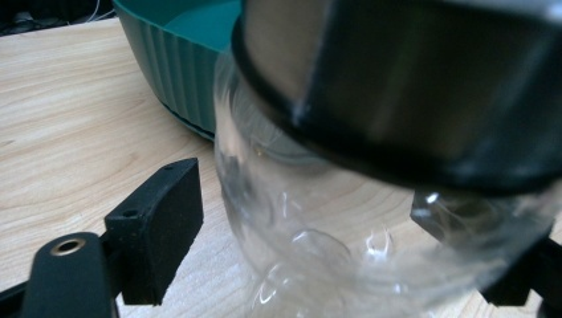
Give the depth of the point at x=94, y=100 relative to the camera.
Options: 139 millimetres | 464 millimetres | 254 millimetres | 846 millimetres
254 millimetres
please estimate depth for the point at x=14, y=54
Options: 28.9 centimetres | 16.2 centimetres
28.9 centimetres
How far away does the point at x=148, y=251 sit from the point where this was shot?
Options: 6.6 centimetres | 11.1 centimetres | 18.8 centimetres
6.6 centimetres
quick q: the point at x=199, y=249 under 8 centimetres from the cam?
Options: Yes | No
No
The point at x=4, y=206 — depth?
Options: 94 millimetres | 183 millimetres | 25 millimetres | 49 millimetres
183 millimetres
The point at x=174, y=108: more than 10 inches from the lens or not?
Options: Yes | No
No
